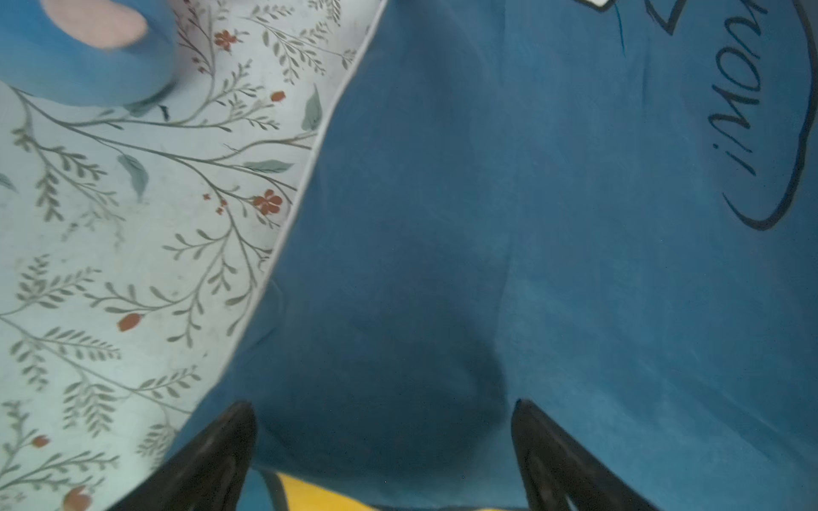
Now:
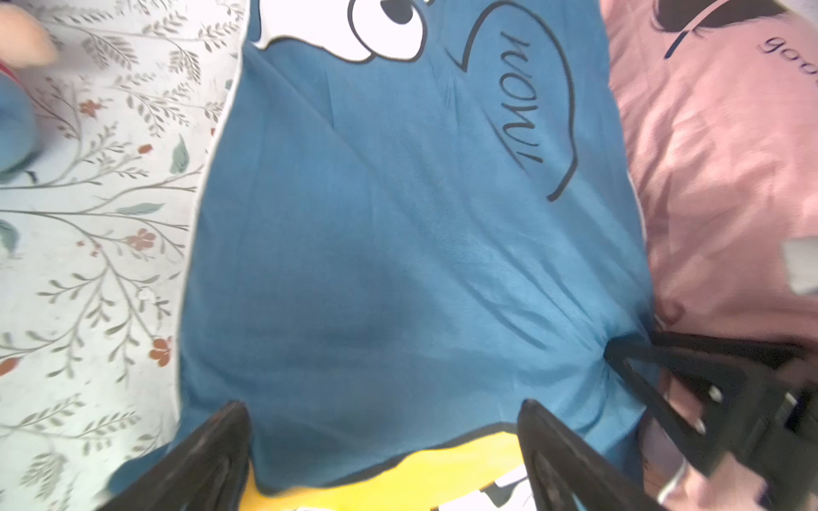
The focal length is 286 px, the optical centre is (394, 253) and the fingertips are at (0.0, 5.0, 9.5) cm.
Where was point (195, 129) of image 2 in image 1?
[331, 80]
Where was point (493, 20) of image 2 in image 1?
out of view
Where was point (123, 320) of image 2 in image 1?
[244, 291]
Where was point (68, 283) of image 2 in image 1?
[192, 240]
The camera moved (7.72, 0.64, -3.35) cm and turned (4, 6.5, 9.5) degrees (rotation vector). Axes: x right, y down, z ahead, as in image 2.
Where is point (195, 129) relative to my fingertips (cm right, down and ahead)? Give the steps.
Match in image 1: (331, 80)
Lens distortion: small
Without the rotation = (331, 80) rotated by (-4, -6.5, -9.5) degrees = (273, 116)
Parallax in x = 273 - 195 = 78 px
Pixels from centre = 273 - 394 = -121 px
Depth = (focal length · move right - pixels from centre · move ahead) / parallax = (286 · 7.72 - (-121) · (-3.35)) / 78 = (2207.92 - 405.35) / 78 = 1802.57 / 78 = 23.1 cm
Right of the camera ≈ -16.0 cm
Down from the camera ≈ -9.4 cm
Offset = (right, down, depth) - fingertips = (-16.0, -9.4, 23.1) - (0.0, 5.0, 9.5) = (-16.0, -14.4, 13.6) cm
If I closed now, would that point be between the fingertips? no
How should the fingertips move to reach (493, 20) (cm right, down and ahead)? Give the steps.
Match in image 1: out of view, so can't triangulate
Depth by eye ≈ 22.1 cm
Right of the camera ≈ 7.8 cm
Down from the camera ≈ -16.9 cm
Offset = (right, down, depth) - fingertips = (7.8, -16.9, 22.1) - (0.0, 5.0, 9.5) = (7.8, -21.9, 12.6) cm
If I closed now, would that point be between the fingertips? no
